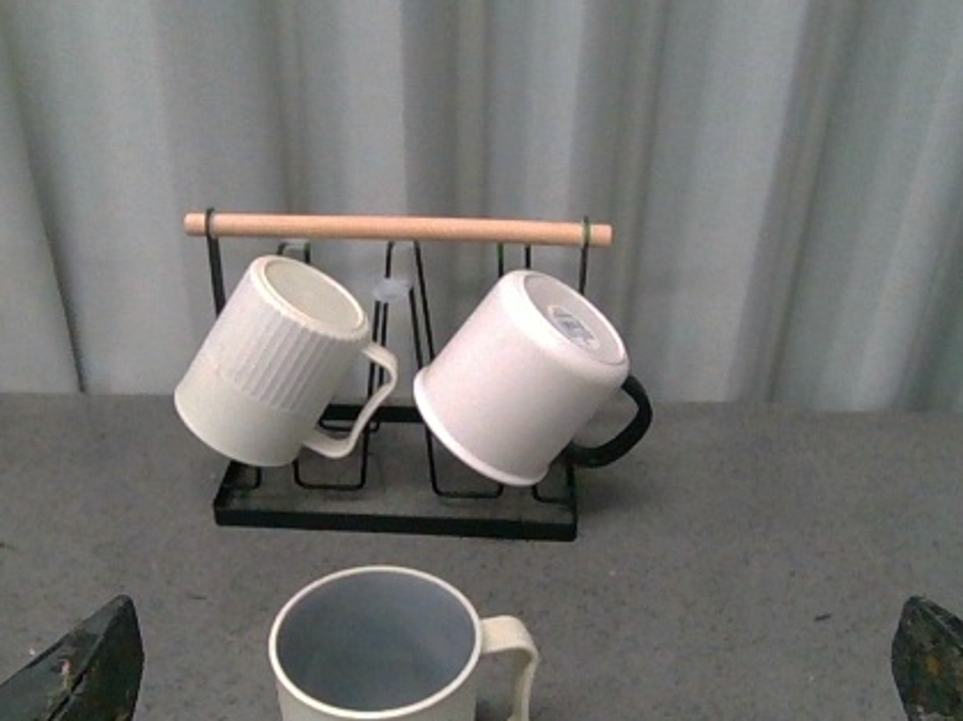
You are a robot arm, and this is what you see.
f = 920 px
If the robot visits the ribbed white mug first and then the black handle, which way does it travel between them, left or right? right
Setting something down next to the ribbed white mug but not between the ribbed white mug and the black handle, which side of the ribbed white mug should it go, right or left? left
